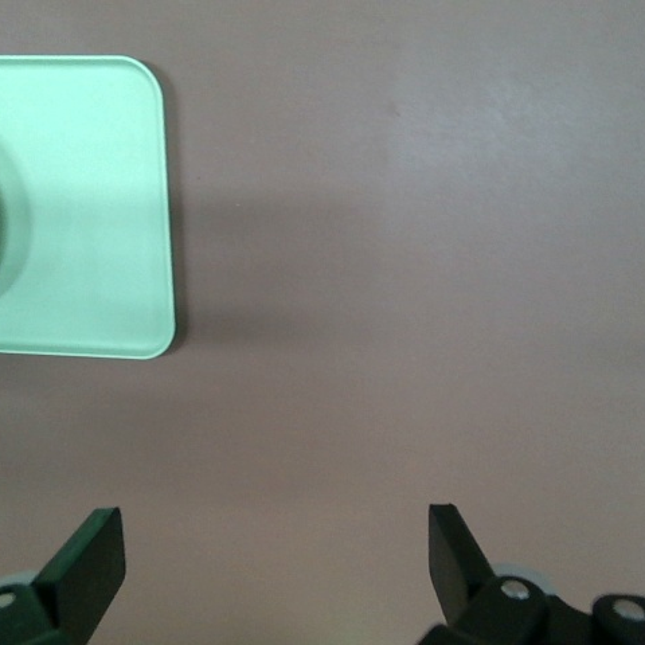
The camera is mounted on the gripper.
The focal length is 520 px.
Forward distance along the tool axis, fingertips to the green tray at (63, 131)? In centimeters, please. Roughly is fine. 31 cm in the pointing direction.
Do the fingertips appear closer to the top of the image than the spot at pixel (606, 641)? Yes.
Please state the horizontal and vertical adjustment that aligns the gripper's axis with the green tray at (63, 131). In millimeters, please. Move the gripper 202 mm to the left and 194 mm up.
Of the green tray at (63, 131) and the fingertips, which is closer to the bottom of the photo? The fingertips are closer to the bottom edge than the green tray at (63, 131).
